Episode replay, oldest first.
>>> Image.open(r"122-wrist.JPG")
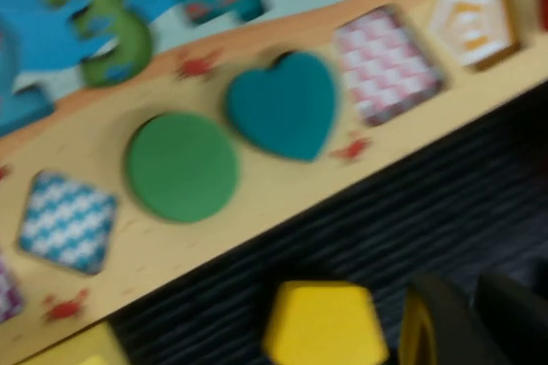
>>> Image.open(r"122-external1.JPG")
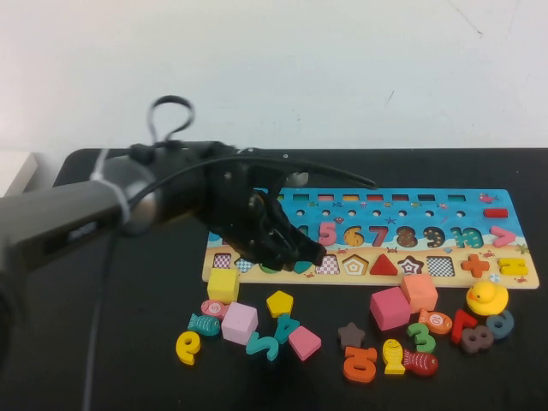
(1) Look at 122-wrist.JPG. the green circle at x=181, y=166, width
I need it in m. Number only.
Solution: 0.032
